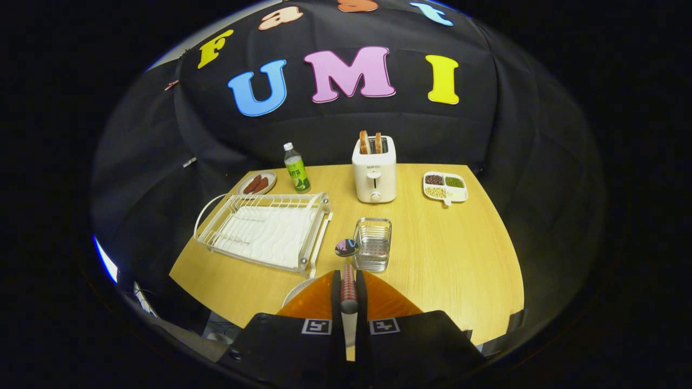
- Tell me the distance between the camera and the toaster near (374, 168). Report lengths in cm. A rough figure will do. Format: JSON
- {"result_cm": 45}
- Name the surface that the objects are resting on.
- A light wooden table
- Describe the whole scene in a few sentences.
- A gripper reaches over a light wooden table holding a white toaster with bread in it, a white dish rack, a green bottle, a clear or metallic container and a divided dish of small foods. Behind the table hangs dark fabric with large colorful letters on it. The view is a wide, circular fisheye image with black around it.
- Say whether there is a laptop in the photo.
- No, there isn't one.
- Is it the point at (457, 201) or the green bottle near (297, 168) that's closer to the camera? Format: JSON
- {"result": "point at (457, 201)"}
- Find the depth of the white dish rack near (265, 229). Report lengths in cm. A rough figure will do. Format: JSON
- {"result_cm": 50}
- Given the point at (327, 212) and the point at (345, 149), return the one farther from the camera. Format: JSON
- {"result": "point at (345, 149)"}
